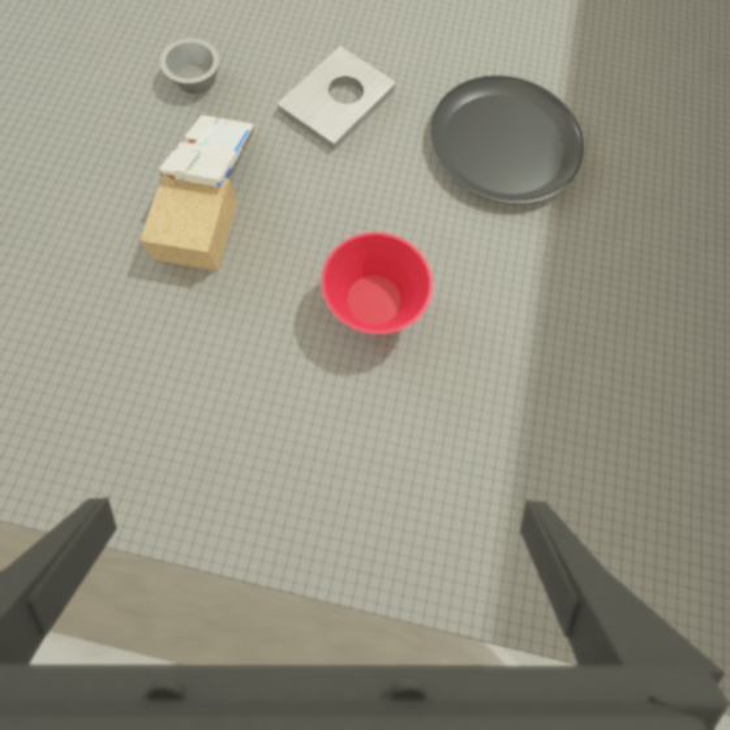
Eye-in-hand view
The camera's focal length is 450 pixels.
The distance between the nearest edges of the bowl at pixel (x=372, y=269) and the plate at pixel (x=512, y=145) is 9.5 centimeters.
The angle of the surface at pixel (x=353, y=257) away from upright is 28 degrees.
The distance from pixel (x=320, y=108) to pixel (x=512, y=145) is 18.2 centimeters.
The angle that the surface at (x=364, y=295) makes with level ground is 0 degrees.
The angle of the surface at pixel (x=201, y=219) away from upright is 90 degrees.
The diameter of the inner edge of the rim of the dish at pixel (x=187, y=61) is 4.3 centimeters.
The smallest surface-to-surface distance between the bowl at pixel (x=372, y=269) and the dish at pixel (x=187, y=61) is 21.4 centimeters.
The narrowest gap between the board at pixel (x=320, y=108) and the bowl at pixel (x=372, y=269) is 11.4 centimeters.
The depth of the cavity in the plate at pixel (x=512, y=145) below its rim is 0.8 centimeters.
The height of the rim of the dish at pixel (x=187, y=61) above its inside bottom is 1.6 centimeters.
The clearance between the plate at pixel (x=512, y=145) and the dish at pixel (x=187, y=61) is 20.0 centimeters.
